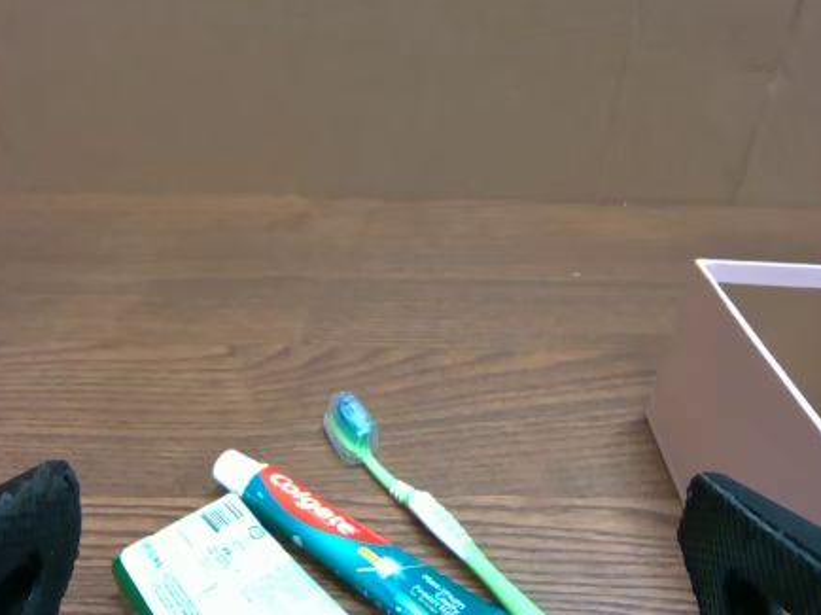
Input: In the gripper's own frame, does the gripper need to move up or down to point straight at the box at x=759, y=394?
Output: In the tool frame, pointing straight at the box at x=759, y=394 requires the gripper to move down.
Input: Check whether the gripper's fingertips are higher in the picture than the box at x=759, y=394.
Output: No.
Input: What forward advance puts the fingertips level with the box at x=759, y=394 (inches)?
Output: 5.1 in in the pointing direction.
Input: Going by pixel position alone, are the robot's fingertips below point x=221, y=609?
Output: No.
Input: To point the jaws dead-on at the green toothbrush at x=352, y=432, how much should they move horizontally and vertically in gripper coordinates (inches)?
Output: The gripper should go 0.6 in to the left and 5.5 in down.
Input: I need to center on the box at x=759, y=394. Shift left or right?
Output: Easy: right.
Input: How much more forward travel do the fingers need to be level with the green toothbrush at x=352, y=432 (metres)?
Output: Approximately 0.180 m.
